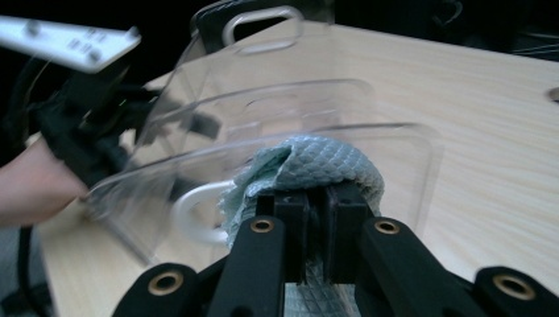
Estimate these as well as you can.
The surface at <277, 127> or the surface at <475, 248>, which one's closer?

the surface at <475, 248>

Say the depth of the surface at <90, 185>. No need to be exact.

20 cm

I want to know how far the surface at <534, 62> is from the camera. No need to be exact.

39 cm

Need to know how much deeper the surface at <466, 31> is than the surface at <385, 153>. No need to be exact.

136 cm

Tell me the distance from the viewpoint to the surface at <408, 79>. No need to be exact.

41 cm

Based on this photo, what's the distance between the surface at <475, 248> and the surface at <385, 153>? No need to be exact.

12 cm

how far the surface at <90, 185> from the surface at <277, 127>
No need to be exact.

22 cm

Checking: how far is the surface at <534, 62> from the surface at <408, 79>? No need to be exact.

17 cm

